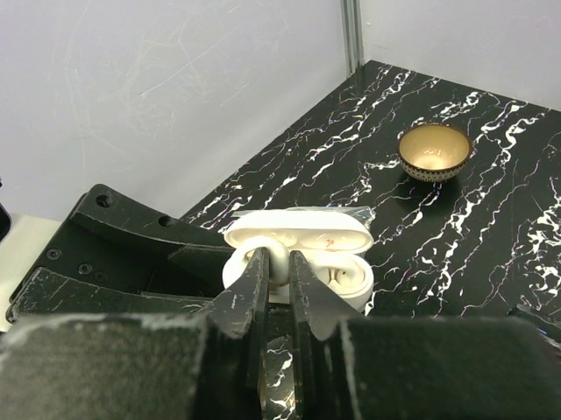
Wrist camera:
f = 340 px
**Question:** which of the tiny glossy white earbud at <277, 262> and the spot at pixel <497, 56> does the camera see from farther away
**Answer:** The spot at pixel <497, 56>.

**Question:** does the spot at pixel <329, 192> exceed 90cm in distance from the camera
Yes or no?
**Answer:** No.

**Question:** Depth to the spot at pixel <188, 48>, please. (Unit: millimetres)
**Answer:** 561mm.

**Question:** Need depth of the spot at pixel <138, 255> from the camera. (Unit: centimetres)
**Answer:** 18.2cm.

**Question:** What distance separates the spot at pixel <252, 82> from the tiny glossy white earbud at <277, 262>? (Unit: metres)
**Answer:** 0.607m.

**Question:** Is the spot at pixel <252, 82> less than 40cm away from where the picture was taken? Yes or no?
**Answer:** No.

